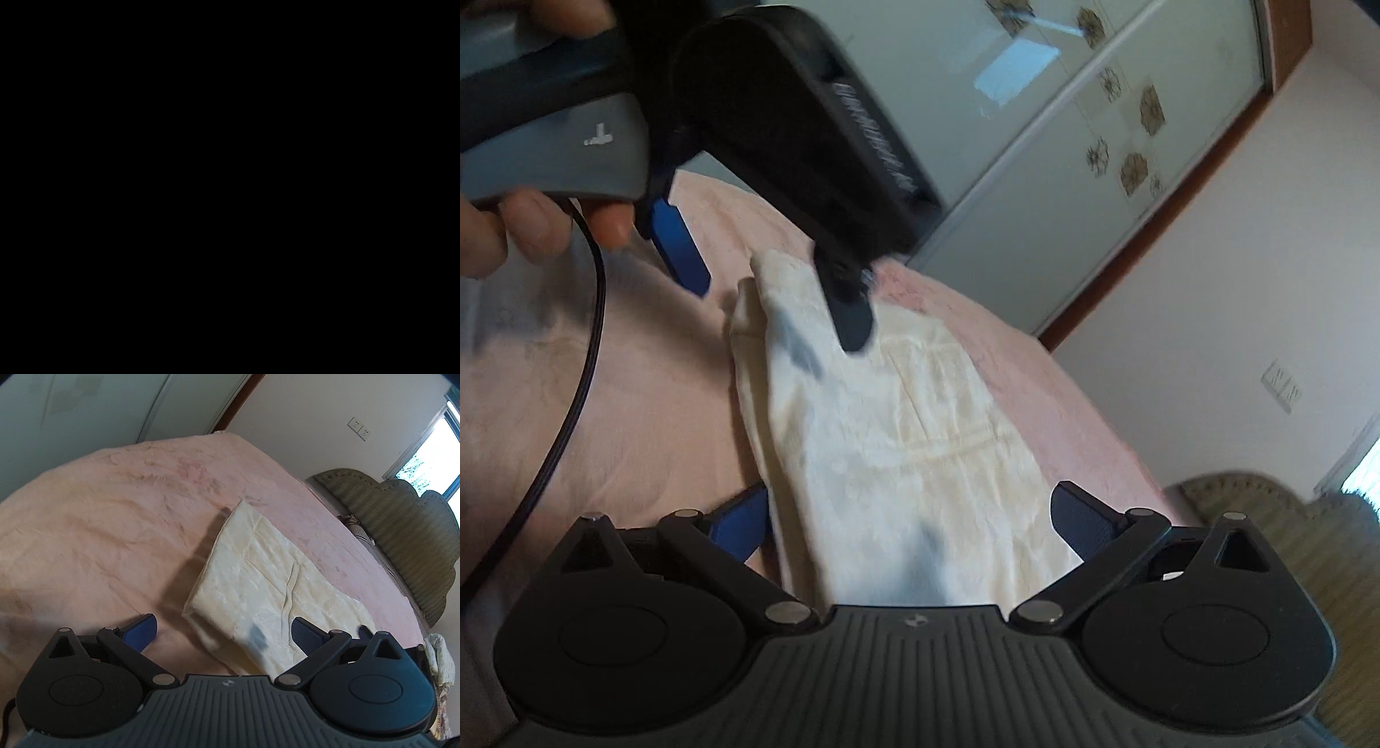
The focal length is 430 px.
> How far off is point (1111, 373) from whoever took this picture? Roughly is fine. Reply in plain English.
Looking through the camera, point (1111, 373) is about 1658 mm away.
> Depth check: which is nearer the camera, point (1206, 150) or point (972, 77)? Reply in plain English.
In this photo, of point (1206, 150) and point (972, 77), the one closer to the camera is point (972, 77).
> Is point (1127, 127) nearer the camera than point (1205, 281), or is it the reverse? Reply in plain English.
From the camera's viewpoint, the closer of point (1127, 127) and point (1205, 281) is point (1127, 127).
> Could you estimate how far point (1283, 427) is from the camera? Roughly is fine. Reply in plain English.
From the viewpoint of this photo, point (1283, 427) is 1196 mm away.
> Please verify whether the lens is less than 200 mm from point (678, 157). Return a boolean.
True
